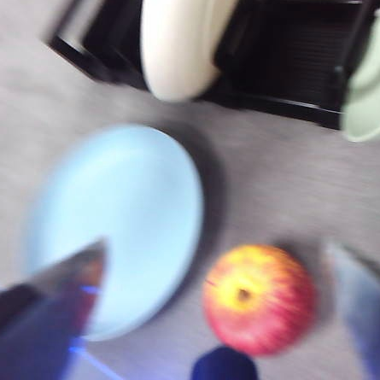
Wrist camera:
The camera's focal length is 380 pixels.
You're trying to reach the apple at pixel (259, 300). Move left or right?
Right.
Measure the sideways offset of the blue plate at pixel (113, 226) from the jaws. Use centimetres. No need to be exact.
Left by 10cm.
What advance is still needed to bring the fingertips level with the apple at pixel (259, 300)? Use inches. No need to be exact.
3in.
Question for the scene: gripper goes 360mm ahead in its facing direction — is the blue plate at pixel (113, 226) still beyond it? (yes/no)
No.
